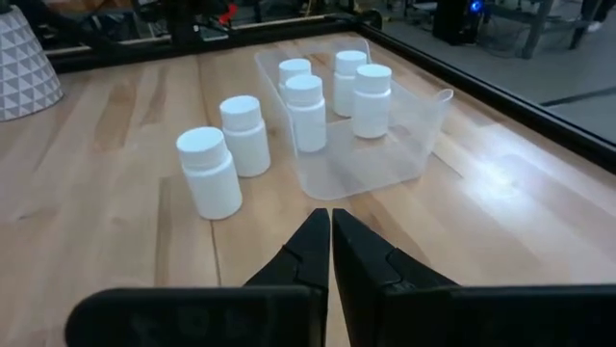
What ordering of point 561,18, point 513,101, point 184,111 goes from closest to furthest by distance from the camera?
point 513,101 → point 184,111 → point 561,18

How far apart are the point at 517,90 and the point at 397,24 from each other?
214.0cm

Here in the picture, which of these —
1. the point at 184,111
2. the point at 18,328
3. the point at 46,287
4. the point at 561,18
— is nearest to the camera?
the point at 18,328

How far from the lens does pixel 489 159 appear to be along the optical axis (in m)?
0.313

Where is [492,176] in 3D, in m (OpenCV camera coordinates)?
(0.174, 0.004, 0.292)

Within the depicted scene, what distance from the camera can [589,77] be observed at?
251.9cm

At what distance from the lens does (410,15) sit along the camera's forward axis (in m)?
3.984

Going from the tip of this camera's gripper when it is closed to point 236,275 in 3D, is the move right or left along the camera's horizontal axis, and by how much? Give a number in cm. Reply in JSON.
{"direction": "left", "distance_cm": 6.0}

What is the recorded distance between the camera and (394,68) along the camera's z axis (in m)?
0.527

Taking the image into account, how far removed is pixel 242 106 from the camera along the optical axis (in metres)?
0.279

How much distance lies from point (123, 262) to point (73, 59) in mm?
563

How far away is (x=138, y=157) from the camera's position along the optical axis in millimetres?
352

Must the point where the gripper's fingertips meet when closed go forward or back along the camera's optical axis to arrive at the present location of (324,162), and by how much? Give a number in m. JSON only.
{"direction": "forward", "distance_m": 0.148}

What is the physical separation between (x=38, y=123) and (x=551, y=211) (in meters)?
0.609

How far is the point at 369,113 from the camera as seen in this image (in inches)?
13.22

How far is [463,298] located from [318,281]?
0.098 ft

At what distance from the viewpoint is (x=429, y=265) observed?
8.64 inches

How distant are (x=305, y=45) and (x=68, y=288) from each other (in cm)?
58.7

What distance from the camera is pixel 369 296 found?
65 millimetres

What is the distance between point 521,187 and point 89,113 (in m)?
0.548

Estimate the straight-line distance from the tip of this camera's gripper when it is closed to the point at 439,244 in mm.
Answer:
157

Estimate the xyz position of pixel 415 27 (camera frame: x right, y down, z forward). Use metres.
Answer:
(1.390, -1.851, 3.986)

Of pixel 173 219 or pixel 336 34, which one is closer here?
pixel 173 219

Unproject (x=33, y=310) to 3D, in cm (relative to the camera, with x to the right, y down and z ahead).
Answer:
(-18.3, 9.2, 20.8)

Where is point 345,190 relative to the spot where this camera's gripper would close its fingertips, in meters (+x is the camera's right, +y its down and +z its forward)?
(0.023, -0.003, 0.169)

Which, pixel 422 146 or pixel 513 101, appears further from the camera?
pixel 513 101

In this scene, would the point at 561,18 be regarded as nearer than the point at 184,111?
No
